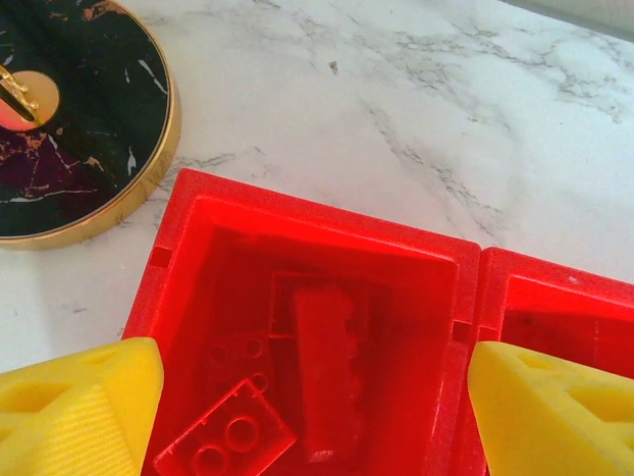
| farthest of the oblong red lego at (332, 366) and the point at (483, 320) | oblong red lego at (332, 366) |
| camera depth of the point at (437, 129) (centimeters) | 25 |
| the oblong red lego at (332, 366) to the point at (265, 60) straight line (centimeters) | 19 |
